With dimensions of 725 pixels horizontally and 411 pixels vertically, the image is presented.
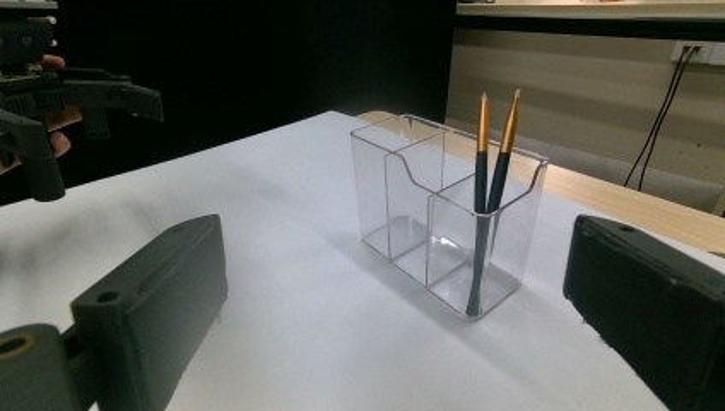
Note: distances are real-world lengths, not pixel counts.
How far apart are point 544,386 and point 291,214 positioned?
260mm

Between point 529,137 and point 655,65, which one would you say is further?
point 529,137

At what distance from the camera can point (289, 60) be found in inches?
46.39

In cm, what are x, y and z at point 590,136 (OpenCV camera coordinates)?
(82.9, -24.8, 133.8)

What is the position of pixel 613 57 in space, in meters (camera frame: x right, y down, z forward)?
(0.815, -0.478, 1.197)

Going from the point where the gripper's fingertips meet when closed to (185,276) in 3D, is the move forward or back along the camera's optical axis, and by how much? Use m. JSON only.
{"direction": "back", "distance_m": 0.049}

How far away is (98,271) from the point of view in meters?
0.322

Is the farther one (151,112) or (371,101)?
(371,101)

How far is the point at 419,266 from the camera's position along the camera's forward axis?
26.8 centimetres

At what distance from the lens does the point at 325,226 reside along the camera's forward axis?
35.3 centimetres

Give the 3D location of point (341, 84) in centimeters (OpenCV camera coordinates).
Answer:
(-7.2, -41.4, 128.4)

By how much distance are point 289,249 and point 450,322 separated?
152 millimetres

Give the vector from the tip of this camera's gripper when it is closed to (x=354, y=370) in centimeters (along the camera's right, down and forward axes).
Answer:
(-1.3, 9.3, 10.9)

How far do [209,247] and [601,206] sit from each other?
0.408 meters

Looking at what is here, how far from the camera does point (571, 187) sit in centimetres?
41.3

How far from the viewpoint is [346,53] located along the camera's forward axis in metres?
1.243

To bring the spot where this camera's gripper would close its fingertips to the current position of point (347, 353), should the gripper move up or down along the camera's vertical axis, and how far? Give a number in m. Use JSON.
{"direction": "down", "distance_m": 0.087}

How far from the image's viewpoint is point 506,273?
9.53 inches

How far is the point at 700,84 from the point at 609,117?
245 millimetres

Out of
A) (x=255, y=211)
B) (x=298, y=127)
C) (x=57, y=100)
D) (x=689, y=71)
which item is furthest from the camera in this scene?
(x=689, y=71)

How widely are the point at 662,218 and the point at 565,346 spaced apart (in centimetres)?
22.1

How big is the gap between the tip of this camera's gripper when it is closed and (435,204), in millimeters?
119

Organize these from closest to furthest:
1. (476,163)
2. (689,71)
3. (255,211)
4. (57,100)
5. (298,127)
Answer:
(476,163)
(57,100)
(255,211)
(298,127)
(689,71)

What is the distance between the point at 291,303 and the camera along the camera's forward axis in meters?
0.272

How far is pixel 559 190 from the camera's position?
1.340 feet

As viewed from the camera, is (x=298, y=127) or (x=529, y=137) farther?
(x=529, y=137)

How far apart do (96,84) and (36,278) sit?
17.7cm
